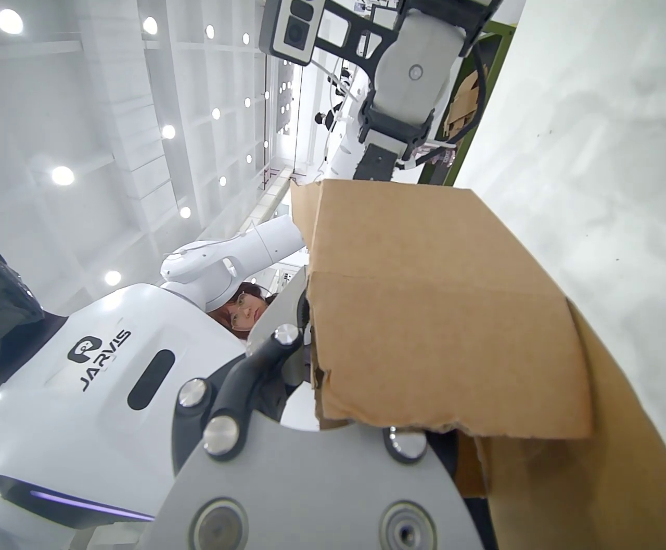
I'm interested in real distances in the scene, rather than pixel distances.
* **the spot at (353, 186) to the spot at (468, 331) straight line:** 8.3 centimetres
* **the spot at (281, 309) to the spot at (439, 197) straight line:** 8.9 centimetres
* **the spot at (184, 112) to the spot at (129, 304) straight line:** 543.6 centimetres
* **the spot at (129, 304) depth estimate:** 32.4 centimetres
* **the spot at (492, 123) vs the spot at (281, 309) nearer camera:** The spot at (281, 309)
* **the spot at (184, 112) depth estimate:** 439.9 centimetres
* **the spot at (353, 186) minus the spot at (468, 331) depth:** 5.7 centimetres
